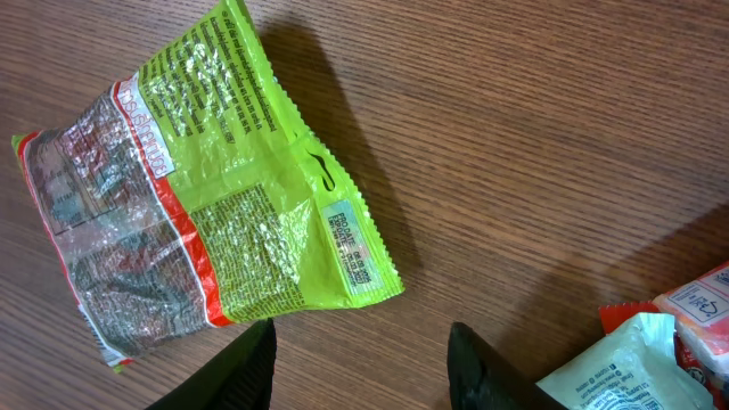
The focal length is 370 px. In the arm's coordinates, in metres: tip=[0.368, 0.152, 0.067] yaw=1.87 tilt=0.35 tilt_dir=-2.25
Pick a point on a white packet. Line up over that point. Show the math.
White packet: pixel (623, 376)
Going straight down, the gripper lands at: (390, 270)
Error right in the image: about 0.082 m
Error up in the image: about -0.027 m
Image right, in the arm's axes = (cos(yaw), sin(yaw)) = (cos(1.87), sin(1.87)) = (-0.295, 0.956)
Image up, in the arm's axes = (-sin(yaw), cos(yaw)) = (-0.956, -0.295)
Move = error right * image right + error up * image up = 0.082 * (-0.295, 0.956) + (-0.027) * (-0.956, -0.295) = (0.002, 0.086) m
Goal = tip + move = (0.368, 0.152) + (0.002, 0.086) = (0.370, 0.238) m
Length of the move = sqrt(0.002^2 + 0.086^2) = 0.086 m
Lined up before moving (within 0.02 m)? 0.086 >= 0.02, so no
